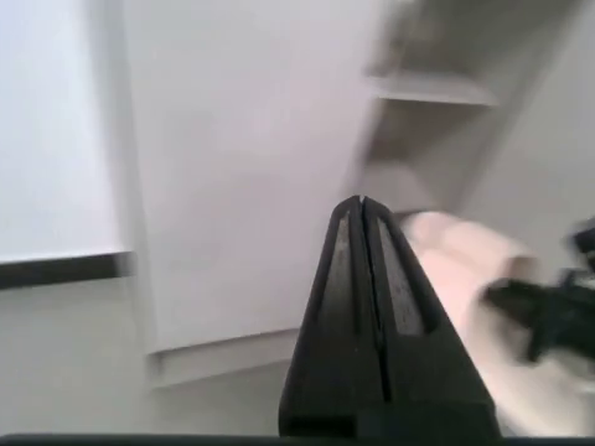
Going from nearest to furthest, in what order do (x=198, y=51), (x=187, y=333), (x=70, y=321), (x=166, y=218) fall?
(x=198, y=51) → (x=166, y=218) → (x=187, y=333) → (x=70, y=321)

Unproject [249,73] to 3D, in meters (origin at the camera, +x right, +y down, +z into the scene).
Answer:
(-0.031, -0.099, 0.270)

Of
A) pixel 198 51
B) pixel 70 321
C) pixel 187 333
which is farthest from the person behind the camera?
pixel 70 321

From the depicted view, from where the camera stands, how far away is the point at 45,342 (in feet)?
1.98

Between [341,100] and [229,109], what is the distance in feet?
0.28

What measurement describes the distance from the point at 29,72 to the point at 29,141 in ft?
0.25

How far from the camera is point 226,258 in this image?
36.5 cm

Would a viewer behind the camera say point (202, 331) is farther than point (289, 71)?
Yes

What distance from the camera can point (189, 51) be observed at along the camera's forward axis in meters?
0.25

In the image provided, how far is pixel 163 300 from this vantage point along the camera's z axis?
0.37m

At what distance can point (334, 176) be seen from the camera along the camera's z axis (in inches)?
13.85

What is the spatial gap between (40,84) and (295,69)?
11.99 inches

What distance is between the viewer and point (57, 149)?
0.47 meters

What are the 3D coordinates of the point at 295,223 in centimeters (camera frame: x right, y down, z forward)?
(-0.1, 0.1, 37.0)

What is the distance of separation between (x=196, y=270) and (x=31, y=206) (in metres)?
0.27

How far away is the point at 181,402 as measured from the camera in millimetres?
500

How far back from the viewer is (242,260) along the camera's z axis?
14.79 inches

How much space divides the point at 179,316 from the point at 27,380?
355mm

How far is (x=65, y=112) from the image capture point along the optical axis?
1.483 feet

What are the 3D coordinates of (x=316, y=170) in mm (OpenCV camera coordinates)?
(17, -44, 340)

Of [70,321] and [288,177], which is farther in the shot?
[70,321]

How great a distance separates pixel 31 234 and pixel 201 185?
33.8 cm
